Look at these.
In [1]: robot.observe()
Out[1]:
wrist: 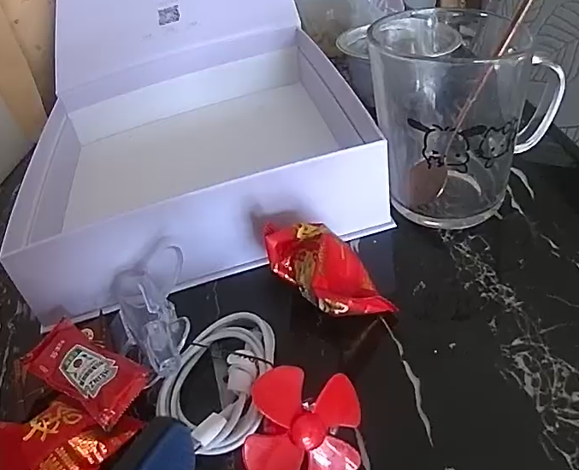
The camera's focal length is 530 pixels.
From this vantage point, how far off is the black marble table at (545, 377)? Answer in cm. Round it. approx. 21 cm
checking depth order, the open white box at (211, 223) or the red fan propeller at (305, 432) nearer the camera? the red fan propeller
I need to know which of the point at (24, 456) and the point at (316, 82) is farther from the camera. the point at (316, 82)
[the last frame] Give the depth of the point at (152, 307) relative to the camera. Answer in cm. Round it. approx. 25 cm
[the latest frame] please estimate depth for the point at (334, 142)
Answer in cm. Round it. approx. 38 cm
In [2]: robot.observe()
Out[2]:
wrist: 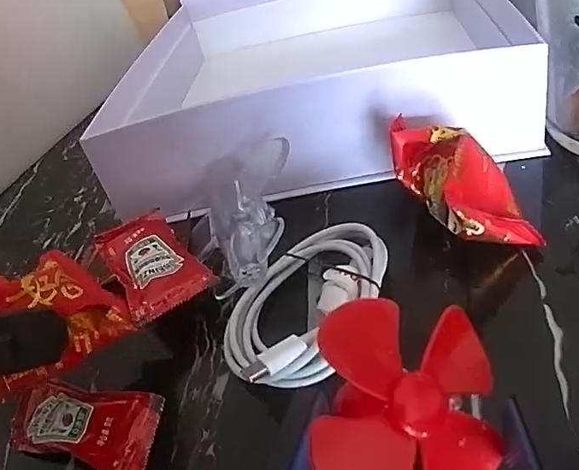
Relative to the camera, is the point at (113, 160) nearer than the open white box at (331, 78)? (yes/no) no
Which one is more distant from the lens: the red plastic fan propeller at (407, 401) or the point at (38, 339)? the point at (38, 339)
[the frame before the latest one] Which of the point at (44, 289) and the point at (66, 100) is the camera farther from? the point at (66, 100)
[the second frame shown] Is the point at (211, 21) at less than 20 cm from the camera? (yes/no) no
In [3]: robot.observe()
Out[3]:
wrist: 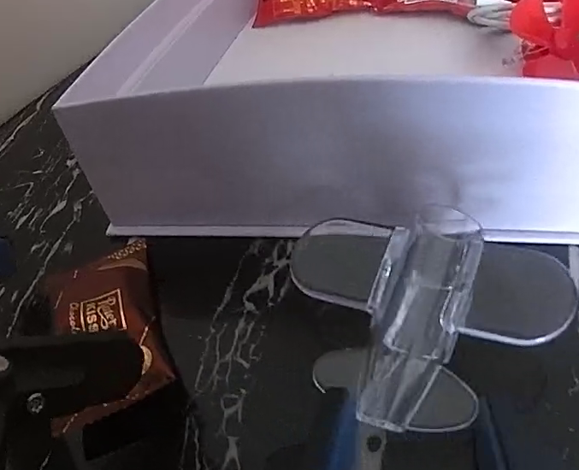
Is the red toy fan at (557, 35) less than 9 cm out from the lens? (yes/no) no
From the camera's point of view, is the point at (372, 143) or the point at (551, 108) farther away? the point at (372, 143)
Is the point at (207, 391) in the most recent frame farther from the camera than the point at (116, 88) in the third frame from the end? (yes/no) no
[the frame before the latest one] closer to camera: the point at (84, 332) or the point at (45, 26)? the point at (84, 332)
